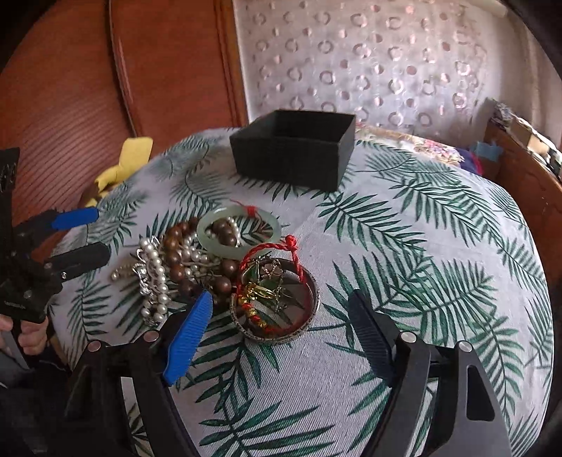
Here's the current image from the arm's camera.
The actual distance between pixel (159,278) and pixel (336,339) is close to 131 mm.
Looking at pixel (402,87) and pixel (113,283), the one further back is pixel (402,87).
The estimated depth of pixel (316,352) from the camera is 117 mm.
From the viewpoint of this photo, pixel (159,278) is 142 mm away.
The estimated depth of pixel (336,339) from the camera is 120 mm.
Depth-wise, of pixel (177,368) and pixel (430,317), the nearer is pixel (177,368).
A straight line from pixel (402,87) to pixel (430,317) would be 2043 mm long.
